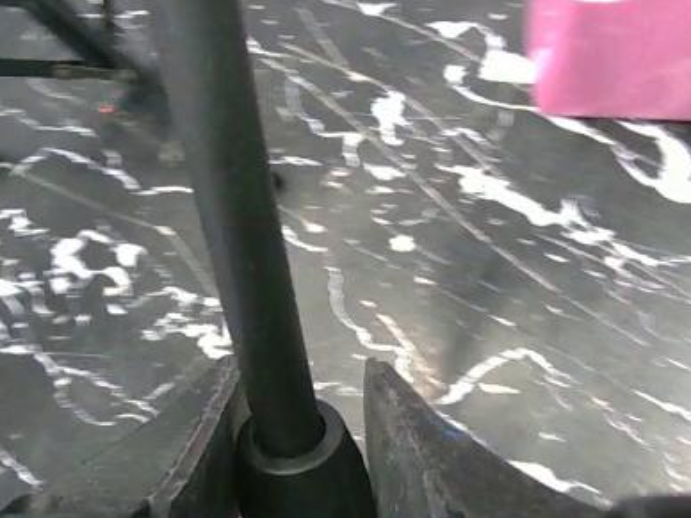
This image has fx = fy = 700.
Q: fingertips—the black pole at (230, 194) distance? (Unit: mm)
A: 66
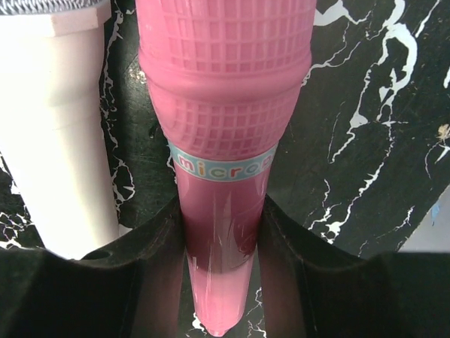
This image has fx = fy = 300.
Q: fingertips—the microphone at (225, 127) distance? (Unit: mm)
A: 82
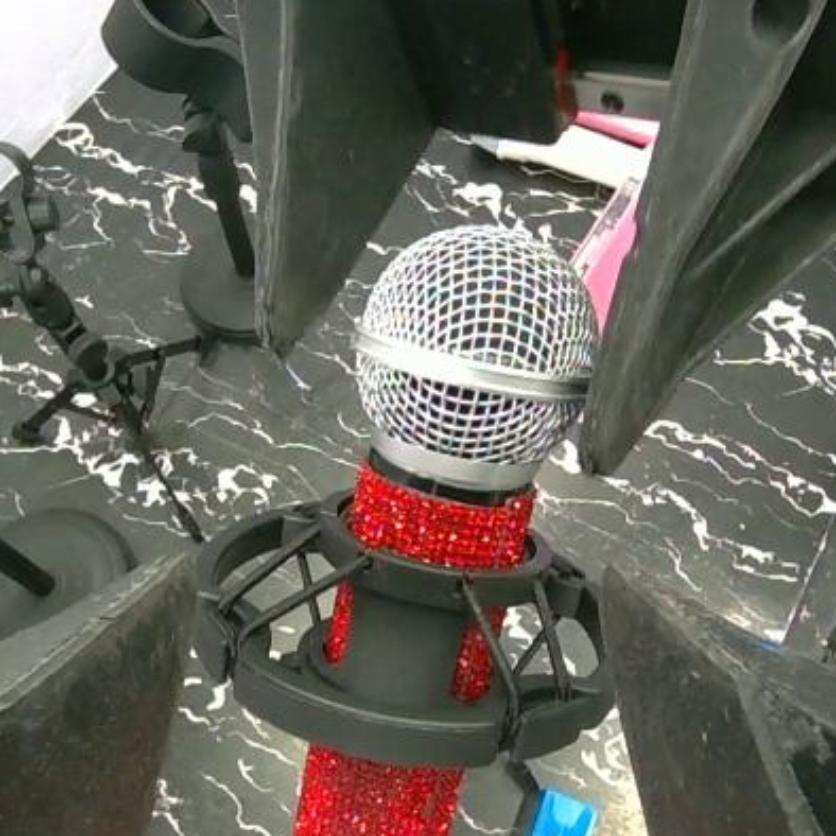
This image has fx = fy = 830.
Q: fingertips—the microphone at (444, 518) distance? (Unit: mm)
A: 26
